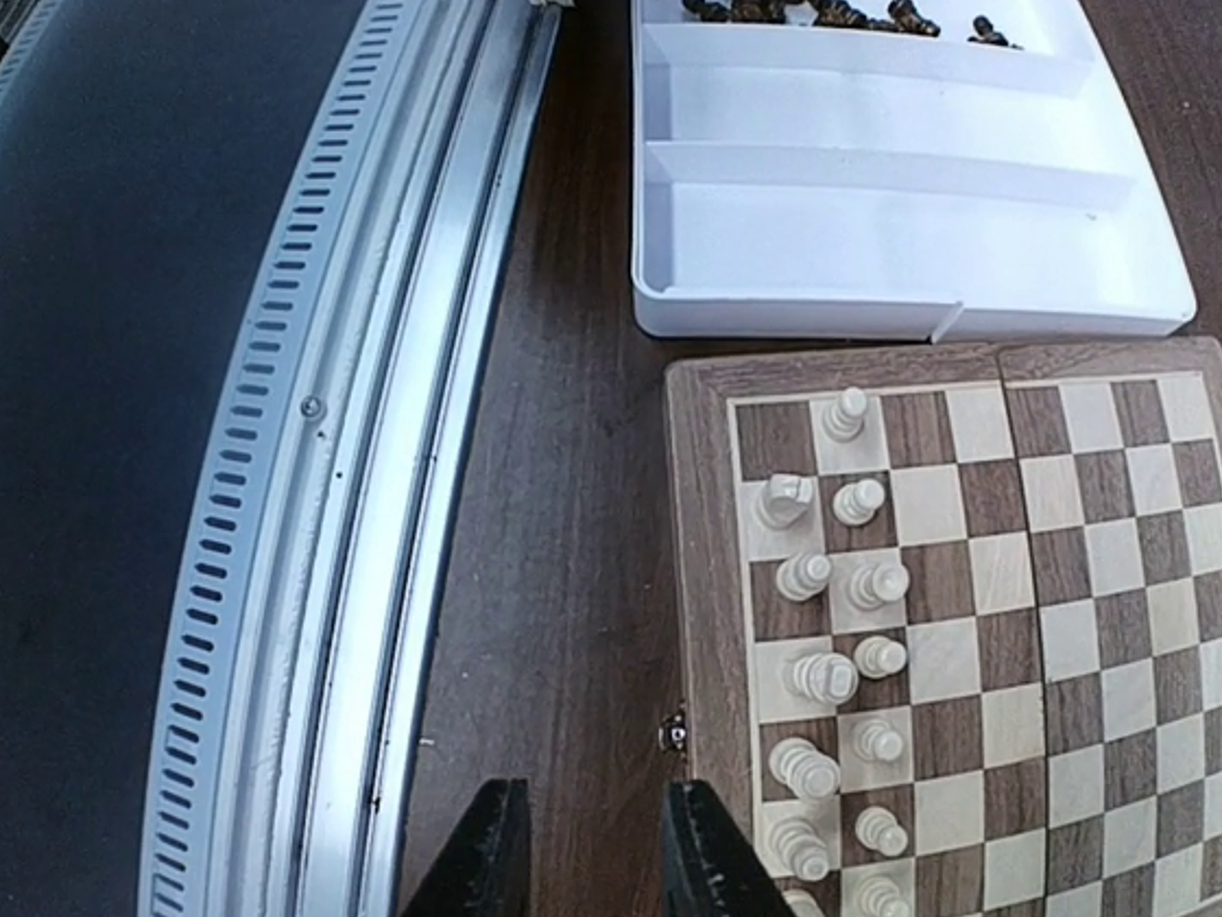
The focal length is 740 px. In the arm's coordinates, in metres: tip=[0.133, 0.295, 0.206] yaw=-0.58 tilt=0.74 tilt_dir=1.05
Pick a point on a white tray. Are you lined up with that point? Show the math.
White tray: at (845, 184)
Spot straight below the gripper: (623, 718)
Gap right in the image ≈ 0.116 m
Gap up in the image ≈ 0.236 m
Image right, in the arm's axes = (cos(yaw), sin(yaw)) = (cos(-0.58), sin(-0.58)) = (0.836, -0.548)
Image up, in the arm's axes = (-sin(yaw), cos(yaw)) = (0.548, 0.836)
Move = gap right × image right + gap up × image up = 0.116 × (0.836, -0.548) + 0.236 × (0.548, 0.836) = (0.226, 0.134) m
Target = tip + move = (0.133, 0.295) + (0.226, 0.134) = (0.359, 0.429) m
Length of the move = √(0.226² + 0.134²) = 0.263 m
Lined up (within 0.02 m)? 0.263 ≥ 0.02, so no
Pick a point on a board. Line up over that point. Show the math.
Board: at (1074, 791)
Spot straight below the gripper: (623, 718)
Gap right in the image ≈ 0.183 m
Gap up in the image ≈ -0.048 m
Image right, in the arm's axes = (cos(yaw), sin(yaw)) = (cos(-0.58), sin(-0.58)) = (0.836, -0.548)
Image up, in the arm's axes = (-sin(yaw), cos(yaw)) = (0.548, 0.836)
Move = gap right × image right + gap up × image up = 0.183 × (0.836, -0.548) + (-0.048) × (0.548, 0.836) = (0.127, -0.140) m
Target = tip + move = (0.133, 0.295) + (0.127, -0.140) = (0.260, 0.155) m
Length of the move = √(0.127² + (-0.140)²) = 0.189 m
Lined up before moving (within 0.02 m)? 0.189 ≥ 0.02, so no
